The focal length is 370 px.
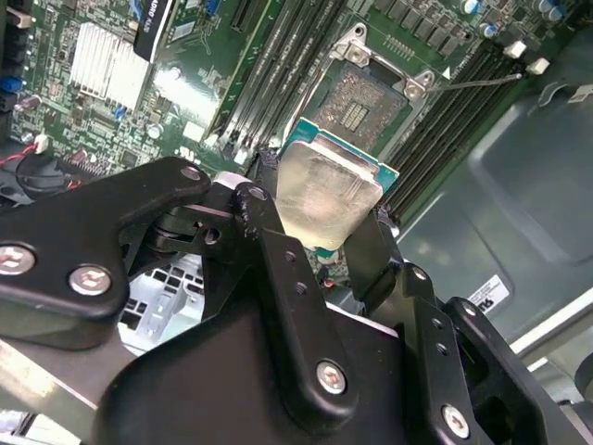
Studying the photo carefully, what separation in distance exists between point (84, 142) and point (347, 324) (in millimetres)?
268

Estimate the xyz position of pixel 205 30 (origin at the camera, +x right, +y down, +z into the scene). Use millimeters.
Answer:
(-57, -121, 232)

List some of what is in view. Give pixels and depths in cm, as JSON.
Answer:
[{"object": "chip", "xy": [329, 186], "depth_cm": 14.2}, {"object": "open socket", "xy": [366, 101], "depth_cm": 25.1}]

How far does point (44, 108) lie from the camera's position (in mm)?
260

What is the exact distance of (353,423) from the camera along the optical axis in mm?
64

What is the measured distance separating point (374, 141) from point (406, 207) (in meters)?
0.064

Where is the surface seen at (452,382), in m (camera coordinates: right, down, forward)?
(0.033, 0.034, 0.076)

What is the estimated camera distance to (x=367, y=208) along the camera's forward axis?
14.8cm

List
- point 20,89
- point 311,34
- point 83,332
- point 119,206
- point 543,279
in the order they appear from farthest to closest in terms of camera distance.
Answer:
point 20,89, point 311,34, point 543,279, point 119,206, point 83,332

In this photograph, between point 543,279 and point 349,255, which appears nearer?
point 349,255

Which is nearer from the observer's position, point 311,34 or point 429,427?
point 429,427

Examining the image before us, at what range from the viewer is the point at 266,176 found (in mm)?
131

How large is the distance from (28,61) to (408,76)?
253 millimetres

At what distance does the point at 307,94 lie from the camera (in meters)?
0.251

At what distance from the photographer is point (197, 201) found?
0.103 metres

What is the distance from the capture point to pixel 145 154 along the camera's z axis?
0.920 feet

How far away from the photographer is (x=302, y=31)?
227 mm

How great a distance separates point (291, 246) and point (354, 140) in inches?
7.56
